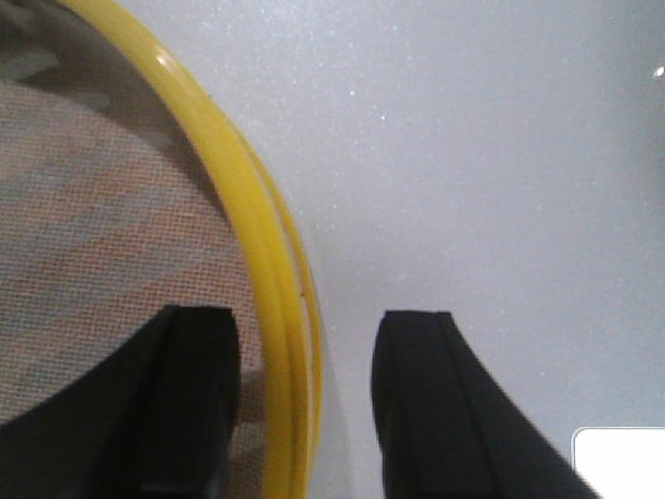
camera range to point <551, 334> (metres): 0.177
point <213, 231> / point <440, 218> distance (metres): 0.066
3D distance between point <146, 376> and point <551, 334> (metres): 0.124
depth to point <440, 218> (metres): 0.180
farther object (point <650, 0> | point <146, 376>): point <650, 0>
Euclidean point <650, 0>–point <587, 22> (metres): 0.019
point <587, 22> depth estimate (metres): 0.180
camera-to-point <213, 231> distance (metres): 0.153
